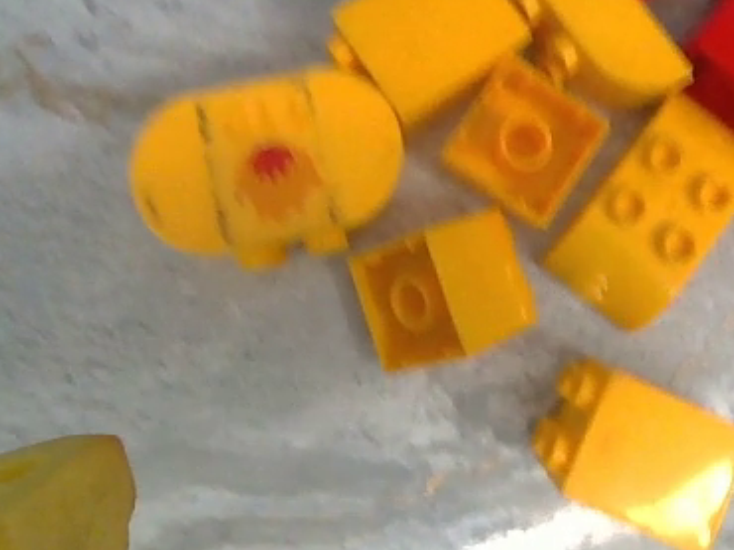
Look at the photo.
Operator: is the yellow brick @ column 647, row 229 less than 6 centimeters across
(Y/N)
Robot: Y
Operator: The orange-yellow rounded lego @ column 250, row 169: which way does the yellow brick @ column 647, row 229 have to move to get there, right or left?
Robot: left
